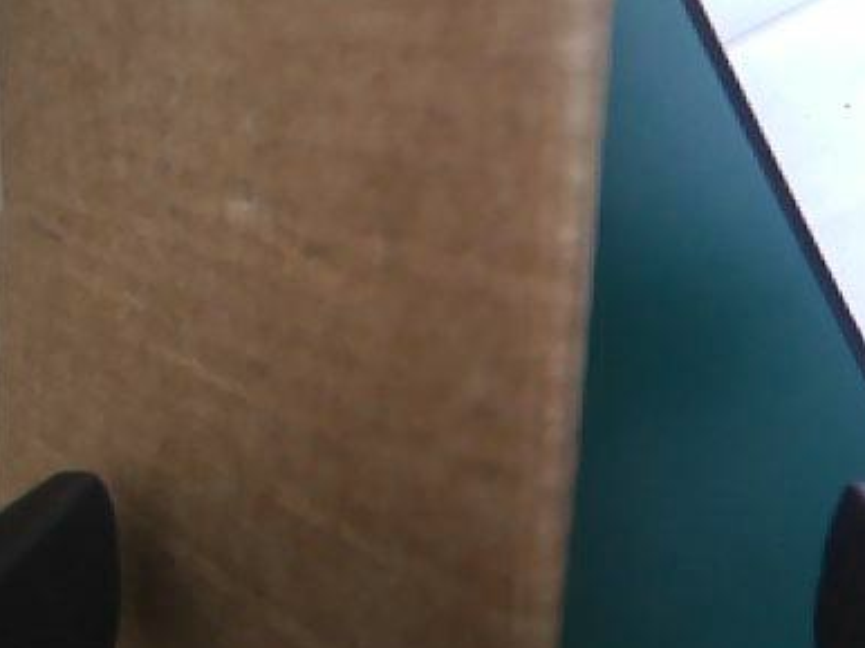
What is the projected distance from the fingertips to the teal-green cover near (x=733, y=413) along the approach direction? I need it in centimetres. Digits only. 6.8
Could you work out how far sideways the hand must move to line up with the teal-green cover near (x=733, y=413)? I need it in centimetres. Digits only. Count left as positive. -4.6
